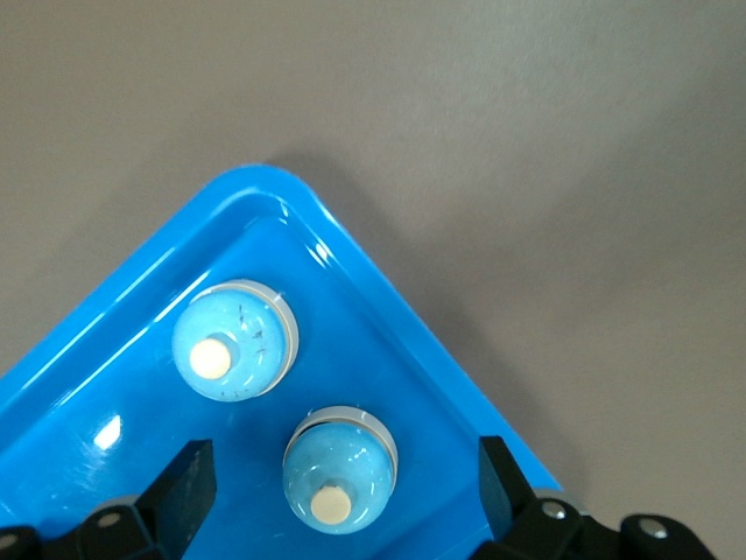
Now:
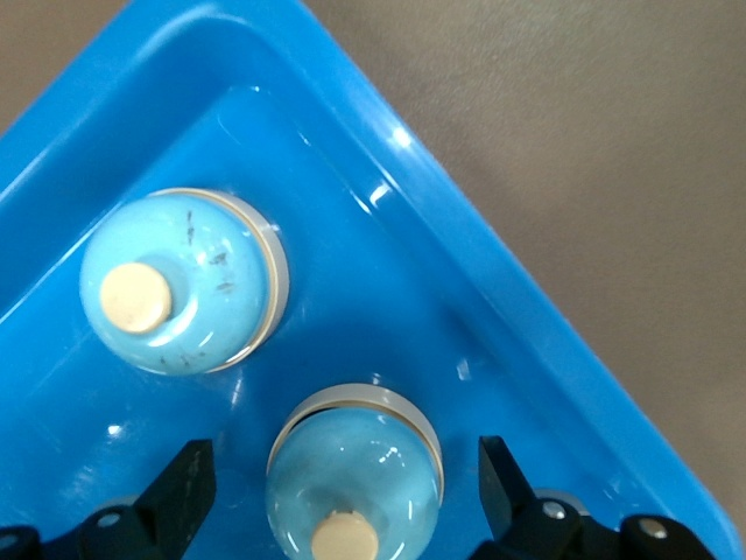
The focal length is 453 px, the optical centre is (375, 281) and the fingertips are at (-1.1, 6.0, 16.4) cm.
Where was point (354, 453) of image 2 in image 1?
[338, 451]
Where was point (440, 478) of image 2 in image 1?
[394, 469]
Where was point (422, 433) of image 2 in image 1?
[383, 439]
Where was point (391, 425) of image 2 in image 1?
[363, 434]
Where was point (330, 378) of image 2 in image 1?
[326, 401]
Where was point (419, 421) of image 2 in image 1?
[382, 432]
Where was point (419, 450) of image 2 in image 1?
[380, 451]
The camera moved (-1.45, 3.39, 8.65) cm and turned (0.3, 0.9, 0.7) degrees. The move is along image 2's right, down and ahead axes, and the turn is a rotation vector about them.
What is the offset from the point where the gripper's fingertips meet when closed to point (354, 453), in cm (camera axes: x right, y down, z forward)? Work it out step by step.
Same point in image 1: (338, 451)
Lens distortion: small
With the camera's turn undone = (338, 451) rotated by (-0.3, -0.9, -0.7) degrees = (333, 454)
Parallax in x = 333 − 354 = -21 px
Pixels from centre = 333 − 375 = -42 px
Depth = (focal length × move right − pixels from centre × move ahead) ÷ parallax = (453 × (-1.45) − (-42) × 8.65) ÷ (-21) = (-656.85 − (-363.3)) ÷ (-21) = -293.55 ÷ (-21) = 14.0 cm
Right of the camera = (x − centre x) × depth ÷ focal length = (354 − 375) × 14.0 ÷ 453 = -0.6 cm
Down from the camera = (y − centre y) × depth ÷ focal length = (453 − 281) × 14.0 ÷ 453 = 5.3 cm
From the fingertips = (right, down, depth) − fingertips = (-0.6, 5.3, 14.0) − (-1.1, 6.0, 16.4) = (0.5, -0.7, -2.4) cm
Between the fingers? yes
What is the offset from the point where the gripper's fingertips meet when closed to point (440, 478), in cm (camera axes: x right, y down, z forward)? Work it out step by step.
Same point in image 1: (394, 469)
Lens distortion: small
With the camera's turn undone = (394, 469) rotated by (-0.3, -0.9, -0.7) degrees = (389, 471)
Parallax in x = 389 − 440 = -51 px
Pixels from centre = 389 − 375 = 14 px
Depth = (focal length × move right − pixels from centre × move ahead) ÷ parallax = (453 × (-1.45) − 14 × 8.65) ÷ (-51) = (-656.85 − 121.1) ÷ (-51) = -777.95 ÷ (-51) = 15.3 cm
Right of the camera = (x − centre x) × depth ÷ focal length = (440 − 375) × 15.3 ÷ 453 = 2.2 cm
Down from the camera = (y − centre y) × depth ÷ focal length = (478 − 281) × 15.3 ÷ 453 = 6.7 cm
From the fingertips = (right, down, depth) − fingertips = (2.2, 6.7, 15.3) − (-1.1, 6.0, 16.4) = (3.3, 0.7, -1.1) cm
Between the fingers? maybe
